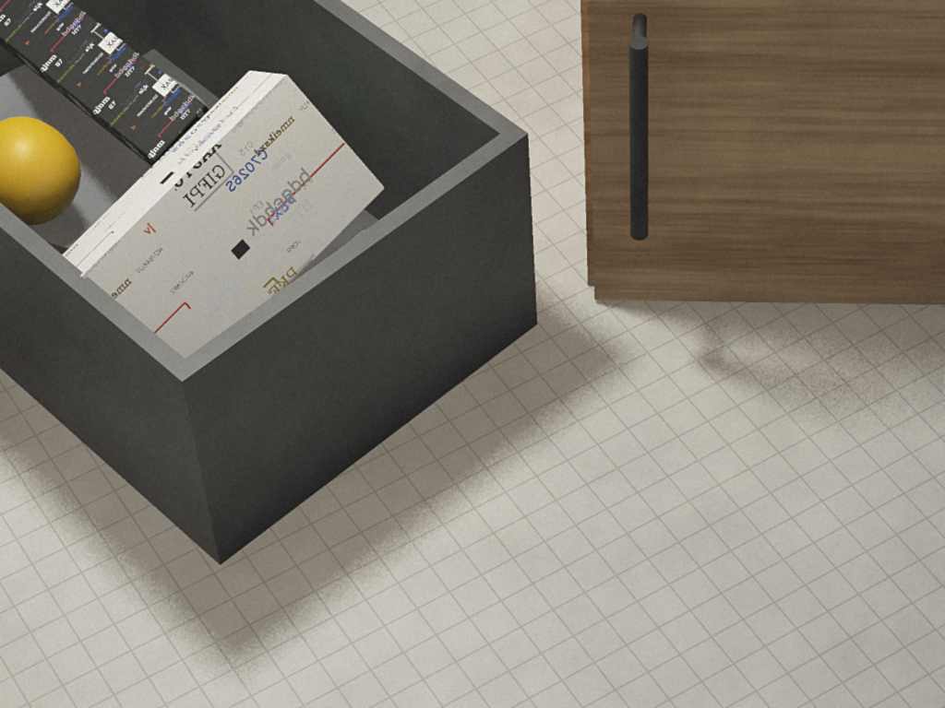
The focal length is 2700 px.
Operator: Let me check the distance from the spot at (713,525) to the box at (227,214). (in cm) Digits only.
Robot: 34
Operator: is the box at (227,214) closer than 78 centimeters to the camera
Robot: no
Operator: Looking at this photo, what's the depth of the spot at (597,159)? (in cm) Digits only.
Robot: 160
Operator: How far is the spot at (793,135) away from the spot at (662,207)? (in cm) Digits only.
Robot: 10
